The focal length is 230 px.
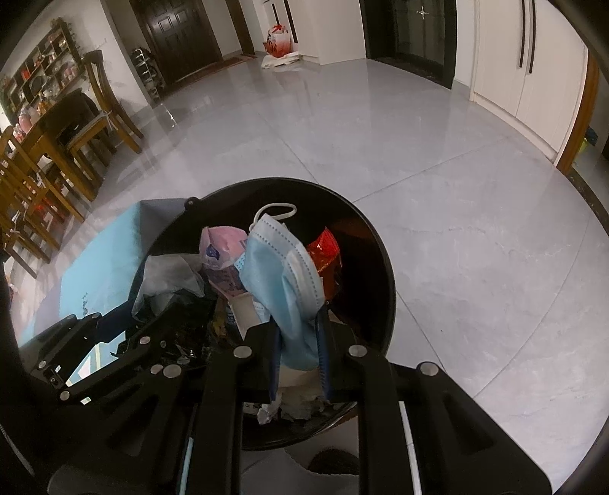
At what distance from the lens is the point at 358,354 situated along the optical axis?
80mm

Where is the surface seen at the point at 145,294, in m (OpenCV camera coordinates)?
(-0.118, 0.035, 0.146)

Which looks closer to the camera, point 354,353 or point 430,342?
point 354,353

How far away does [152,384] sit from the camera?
5.9 centimetres

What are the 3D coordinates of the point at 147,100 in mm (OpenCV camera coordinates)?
(-1959, -1866, 2046)

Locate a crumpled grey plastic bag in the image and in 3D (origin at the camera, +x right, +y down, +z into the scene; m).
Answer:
(168, 274), at (-0.099, 0.019, 0.152)

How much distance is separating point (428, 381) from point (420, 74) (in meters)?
1.913

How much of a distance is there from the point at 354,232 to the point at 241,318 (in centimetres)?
11.8

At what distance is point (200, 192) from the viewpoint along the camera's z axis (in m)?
0.831

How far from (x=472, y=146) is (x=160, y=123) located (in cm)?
219.3

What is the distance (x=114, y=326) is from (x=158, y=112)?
2630 mm

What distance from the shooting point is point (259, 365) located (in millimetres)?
79

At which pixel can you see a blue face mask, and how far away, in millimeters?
(278, 259), 116 millimeters

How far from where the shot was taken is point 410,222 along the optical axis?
0.595 meters

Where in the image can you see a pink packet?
[223,244]

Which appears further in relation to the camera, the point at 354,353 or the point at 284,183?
the point at 284,183

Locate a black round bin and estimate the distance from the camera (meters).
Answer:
(381,267), 0.160 meters

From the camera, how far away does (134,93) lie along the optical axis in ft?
6.004

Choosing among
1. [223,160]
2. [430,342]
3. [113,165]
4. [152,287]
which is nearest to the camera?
[152,287]

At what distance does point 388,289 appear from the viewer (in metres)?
0.146

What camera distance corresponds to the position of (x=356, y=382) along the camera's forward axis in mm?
70
